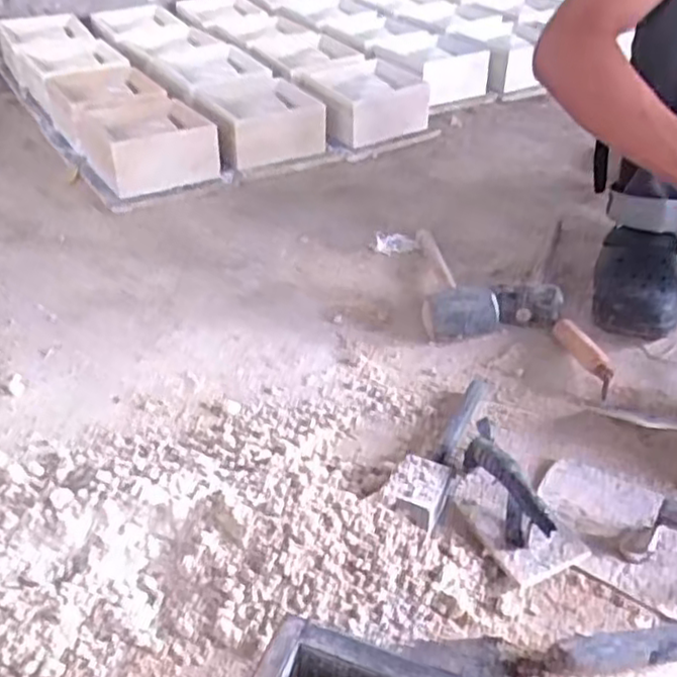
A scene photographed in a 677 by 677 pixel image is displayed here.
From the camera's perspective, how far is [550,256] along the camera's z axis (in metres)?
1.144

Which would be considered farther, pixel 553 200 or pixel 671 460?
pixel 553 200

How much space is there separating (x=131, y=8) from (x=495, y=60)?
911 millimetres

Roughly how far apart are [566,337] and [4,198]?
97.2 centimetres

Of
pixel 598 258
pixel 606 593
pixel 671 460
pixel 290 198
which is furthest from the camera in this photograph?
pixel 290 198

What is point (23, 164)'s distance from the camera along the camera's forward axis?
140.2 cm

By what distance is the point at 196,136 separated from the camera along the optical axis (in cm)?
126.8

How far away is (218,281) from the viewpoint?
3.647 ft

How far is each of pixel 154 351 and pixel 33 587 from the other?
382 mm

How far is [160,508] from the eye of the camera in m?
0.694

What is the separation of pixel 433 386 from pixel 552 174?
0.658 metres

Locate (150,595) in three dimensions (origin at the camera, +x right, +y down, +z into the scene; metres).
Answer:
(-0.174, 0.238, 0.677)

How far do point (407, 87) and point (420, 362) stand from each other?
2.310ft

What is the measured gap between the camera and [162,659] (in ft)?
2.112

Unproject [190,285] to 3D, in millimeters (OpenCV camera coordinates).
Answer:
(-222, -80, 1103)

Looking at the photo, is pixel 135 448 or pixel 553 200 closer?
pixel 135 448

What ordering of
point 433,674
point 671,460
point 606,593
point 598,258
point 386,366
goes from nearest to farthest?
point 433,674
point 606,593
point 671,460
point 386,366
point 598,258

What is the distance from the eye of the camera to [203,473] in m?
0.735

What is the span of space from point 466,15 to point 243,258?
1064 millimetres

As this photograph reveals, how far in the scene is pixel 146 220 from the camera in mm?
1247

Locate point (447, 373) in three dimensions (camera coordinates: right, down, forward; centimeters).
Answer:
(14.5, 4.7, 97.4)

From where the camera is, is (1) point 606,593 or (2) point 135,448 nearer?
(1) point 606,593

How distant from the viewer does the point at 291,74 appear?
151.2cm
